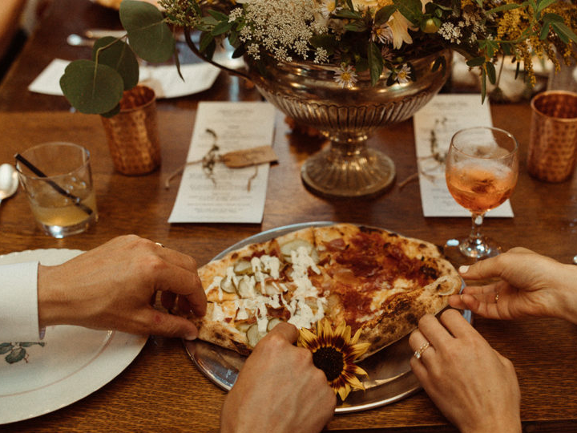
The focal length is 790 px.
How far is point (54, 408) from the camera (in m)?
0.755
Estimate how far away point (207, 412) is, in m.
0.773
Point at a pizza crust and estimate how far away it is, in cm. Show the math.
Location: (336, 278)
Opposite edges: (208, 293), (457, 273)
Size in pixels = √((457 - 208)² + (293 - 273)²) = 250 px
True size ≈ 28.3 cm
Depth = focal length · true size / size in pixels = 790 · 28.3 / 250 = 89.4 cm
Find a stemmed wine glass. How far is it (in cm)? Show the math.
Location: (481, 180)
Opposite edges: (476, 259), (486, 127)
Size in pixels = √((486 - 476)² + (259 - 127)²) = 132 px
True size ≈ 15.0 cm
Depth = focal length · true size / size in pixels = 790 · 15.0 / 132 = 89.8 cm
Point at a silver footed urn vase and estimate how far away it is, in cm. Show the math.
Location: (348, 117)
Opposite edges: (198, 54), (414, 112)
Size in pixels = √((414 - 198)² + (112 - 54)²) = 224 px
True size ≈ 27.2 cm
Depth = focal length · true size / size in pixels = 790 · 27.2 / 224 = 95.9 cm
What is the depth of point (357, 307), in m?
0.866
